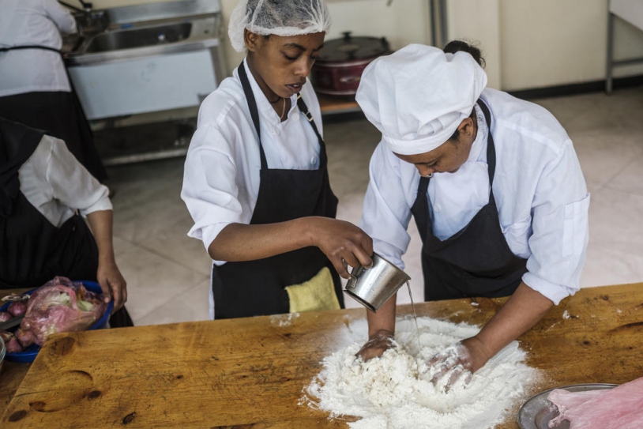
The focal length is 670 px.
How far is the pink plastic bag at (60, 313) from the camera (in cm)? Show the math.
Opposite edges: (13, 335), (110, 302)
Actual span: about 26.5 cm
Span in pixels = sqrt((110 - 13)^2 + (335 - 302)^2) = 102 px
Distance = focal length * actual span / span in pixels = 670 * 26.5 / 102 = 174.1 cm
